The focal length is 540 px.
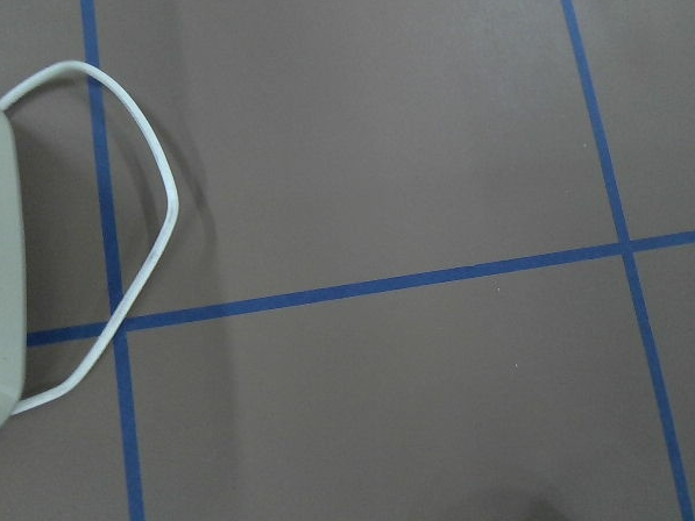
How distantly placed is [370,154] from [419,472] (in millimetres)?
237

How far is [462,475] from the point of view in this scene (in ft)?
1.273

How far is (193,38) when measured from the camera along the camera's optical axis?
15.99 inches

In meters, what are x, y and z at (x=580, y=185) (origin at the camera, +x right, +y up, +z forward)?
(0.184, 0.059, 0.427)

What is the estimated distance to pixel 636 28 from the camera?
0.451 m

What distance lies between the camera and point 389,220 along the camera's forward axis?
406mm

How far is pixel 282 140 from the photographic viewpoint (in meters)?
0.404

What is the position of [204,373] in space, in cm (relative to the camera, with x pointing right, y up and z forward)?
(-10.0, -7.9, 37.7)

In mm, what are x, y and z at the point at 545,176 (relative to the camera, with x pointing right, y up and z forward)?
(156, 66, 424)

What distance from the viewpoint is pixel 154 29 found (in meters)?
0.404

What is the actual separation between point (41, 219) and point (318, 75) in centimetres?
22.5

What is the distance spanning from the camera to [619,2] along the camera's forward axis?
1.482 feet

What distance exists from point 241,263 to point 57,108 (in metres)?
0.172

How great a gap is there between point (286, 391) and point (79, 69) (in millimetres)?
276

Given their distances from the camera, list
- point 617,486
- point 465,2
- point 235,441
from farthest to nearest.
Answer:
point 465,2 → point 617,486 → point 235,441

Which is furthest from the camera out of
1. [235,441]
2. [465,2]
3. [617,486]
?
[465,2]

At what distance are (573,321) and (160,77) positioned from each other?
0.360 m

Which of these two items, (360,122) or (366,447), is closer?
(366,447)

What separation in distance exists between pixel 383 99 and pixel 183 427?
281 millimetres

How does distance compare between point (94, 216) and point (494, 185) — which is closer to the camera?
point (94, 216)

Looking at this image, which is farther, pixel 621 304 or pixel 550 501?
pixel 621 304

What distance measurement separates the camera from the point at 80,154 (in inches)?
15.18

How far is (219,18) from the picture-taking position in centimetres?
41.0
